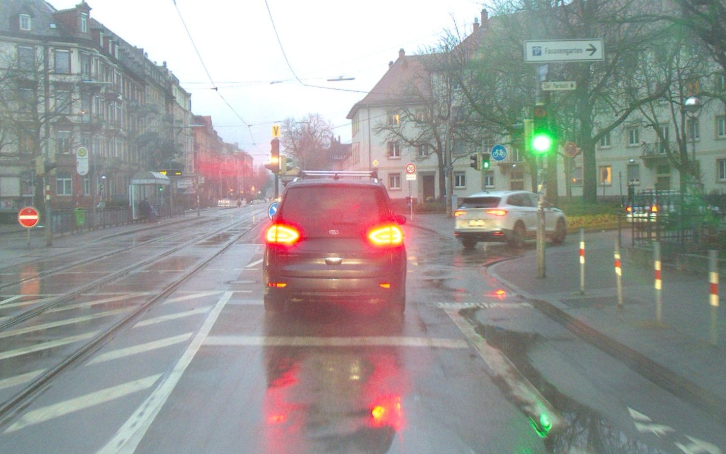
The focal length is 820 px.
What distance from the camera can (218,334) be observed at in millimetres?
9373

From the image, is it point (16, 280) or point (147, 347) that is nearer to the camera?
point (147, 347)

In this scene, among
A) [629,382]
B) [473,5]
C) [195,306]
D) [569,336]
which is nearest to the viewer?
[629,382]

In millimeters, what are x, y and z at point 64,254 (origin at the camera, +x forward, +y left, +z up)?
(26797, 9625, -845)

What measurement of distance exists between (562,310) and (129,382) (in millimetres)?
6142

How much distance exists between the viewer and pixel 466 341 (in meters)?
9.03

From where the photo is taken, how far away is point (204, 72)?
27008 millimetres

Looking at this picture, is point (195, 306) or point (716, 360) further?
point (195, 306)

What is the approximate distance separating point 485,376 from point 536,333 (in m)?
2.47

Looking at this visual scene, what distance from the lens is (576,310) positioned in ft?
34.6

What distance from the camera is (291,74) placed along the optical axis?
2779 centimetres

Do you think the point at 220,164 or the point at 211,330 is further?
the point at 220,164

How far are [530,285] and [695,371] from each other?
7.35 meters

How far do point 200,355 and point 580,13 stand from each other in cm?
1707

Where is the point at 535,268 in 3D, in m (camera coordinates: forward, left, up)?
(16.60, -3.49, -0.81)

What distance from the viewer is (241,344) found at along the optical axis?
9.39 metres

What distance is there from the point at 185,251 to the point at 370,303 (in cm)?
1787

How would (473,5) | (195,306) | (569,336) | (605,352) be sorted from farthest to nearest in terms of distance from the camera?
(473,5) > (195,306) > (569,336) > (605,352)

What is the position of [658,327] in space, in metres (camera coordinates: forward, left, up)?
(8.98, -3.24, -1.05)

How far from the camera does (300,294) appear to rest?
960 centimetres

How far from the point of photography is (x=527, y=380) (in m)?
7.24

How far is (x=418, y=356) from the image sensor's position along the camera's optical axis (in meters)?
8.21

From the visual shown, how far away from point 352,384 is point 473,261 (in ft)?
21.6
